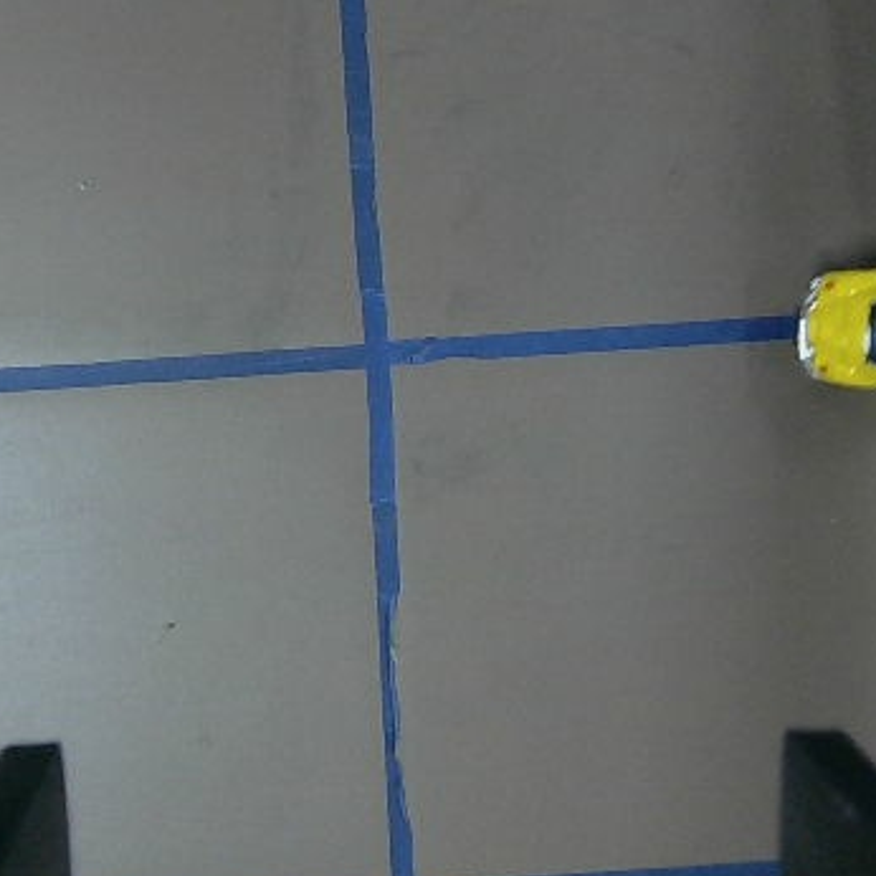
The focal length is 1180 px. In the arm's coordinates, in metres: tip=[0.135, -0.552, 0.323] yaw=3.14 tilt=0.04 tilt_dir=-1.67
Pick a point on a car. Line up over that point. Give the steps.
Car: at (872, 325)
Where the gripper would land: (358, 423)
Gap right in the picture ≈ 0.195 m
Gap up in the picture ≈ 0.037 m
Picture right, in the arm's axes = (cos(yaw), sin(yaw)) = (cos(3.14), sin(3.14)) = (-1.000, 0.002)
Picture up, in the arm's axes = (-sin(yaw), cos(yaw)) = (-0.002, -1.000)
Move = gap right * picture right + gap up * picture up = 0.195 * (-1.000, 0.002) + 0.037 * (-0.002, -1.000) = (-0.195, -0.037) m
Target = tip + move = (0.135, -0.552) + (-0.195, -0.037) = (-0.060, -0.589) m
Length of the move = sqrt((-0.195)^2 + (-0.037)^2) = 0.198 m
Lined up to begin with (within 0.02 m)? 0.198 >= 0.02, so no
